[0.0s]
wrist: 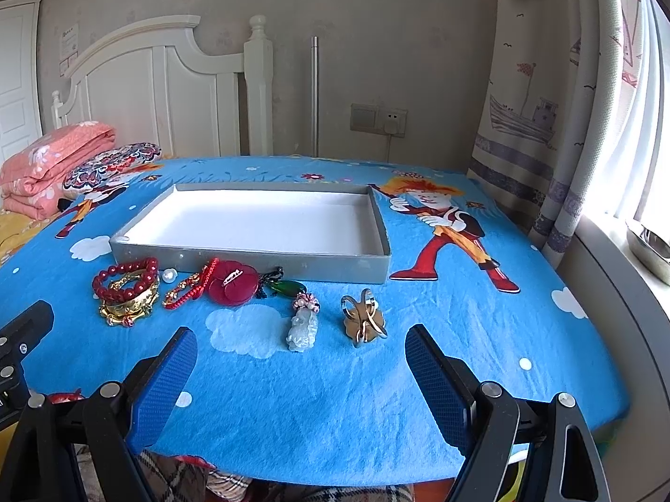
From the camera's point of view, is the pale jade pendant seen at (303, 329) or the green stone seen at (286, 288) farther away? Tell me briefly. The green stone is further away.
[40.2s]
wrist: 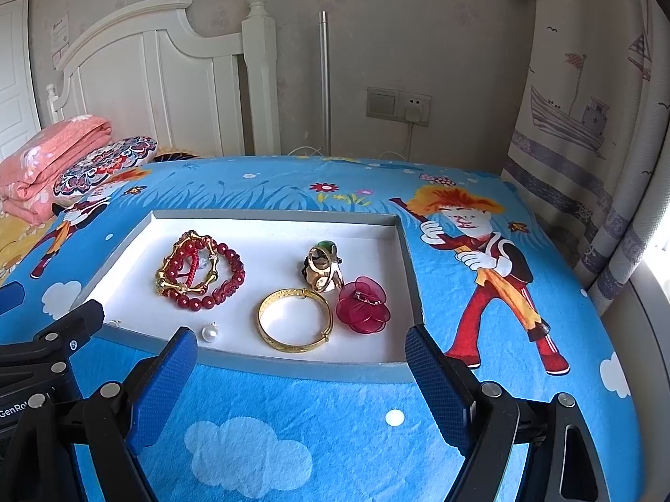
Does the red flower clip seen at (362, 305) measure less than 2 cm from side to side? no
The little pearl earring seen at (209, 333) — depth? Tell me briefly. Around 21.5 cm.
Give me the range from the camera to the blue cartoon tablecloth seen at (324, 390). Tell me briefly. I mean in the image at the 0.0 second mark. It's 17.5 cm away.
